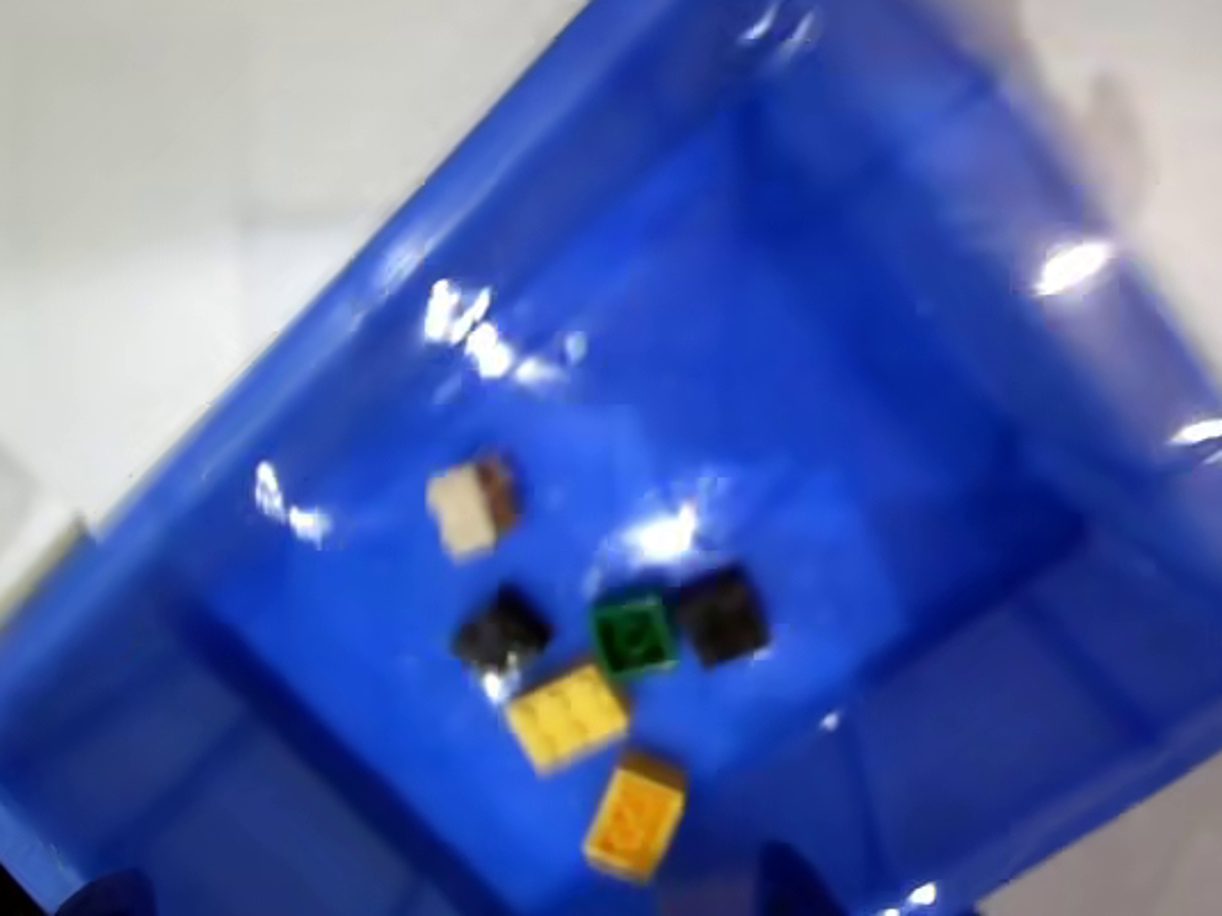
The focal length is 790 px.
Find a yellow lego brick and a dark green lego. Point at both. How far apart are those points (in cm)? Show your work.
Yellow lego brick: pixel (563, 720), depth: about 17.6 cm
Dark green lego: pixel (633, 633), depth: about 17.3 cm
Gap in the image plane: about 2.6 cm
Depth gap = 17.6 - 17.3 = 0.3 cm
Distance = sqrt(gap in the image plane^2 + depth gap^2) = sqrt(2.6^2 + 0.3^2) = 2.6 cm
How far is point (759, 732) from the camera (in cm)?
18.1
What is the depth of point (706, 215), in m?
0.155
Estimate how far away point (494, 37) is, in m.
0.153
